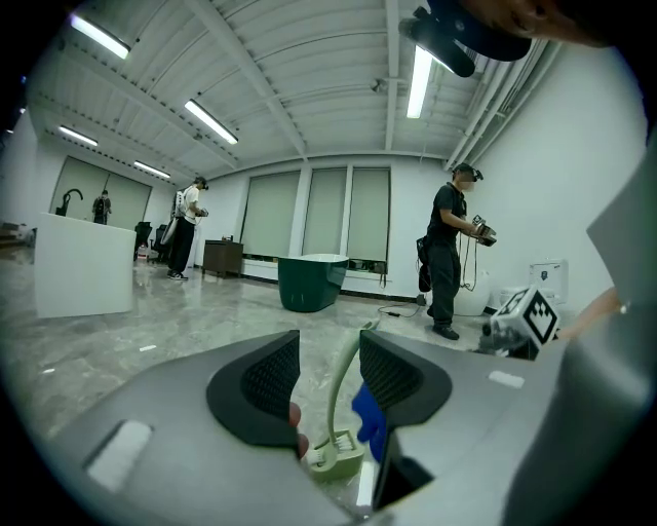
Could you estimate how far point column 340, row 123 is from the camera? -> 2129 millimeters or so.
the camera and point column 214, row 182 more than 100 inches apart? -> yes
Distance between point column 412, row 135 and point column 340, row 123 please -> 1271 millimeters or so.
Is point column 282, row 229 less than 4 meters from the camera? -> yes
